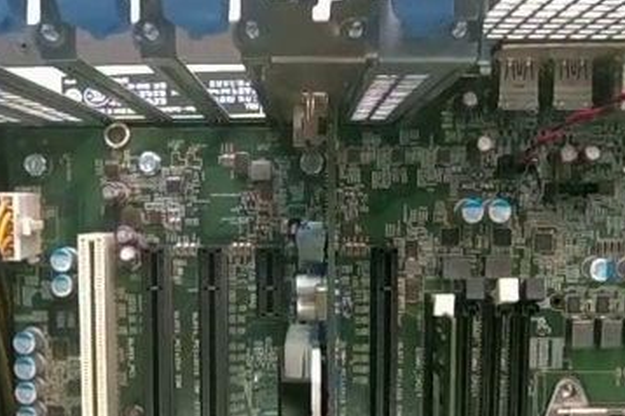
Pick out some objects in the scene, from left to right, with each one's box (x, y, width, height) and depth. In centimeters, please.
blue capacitor: [12, 327, 33, 28], 24.6 cm
blue capacitor: [14, 379, 26, 27], 24.7 cm
blue capacitor: [49, 246, 28, 28], 24.4 cm

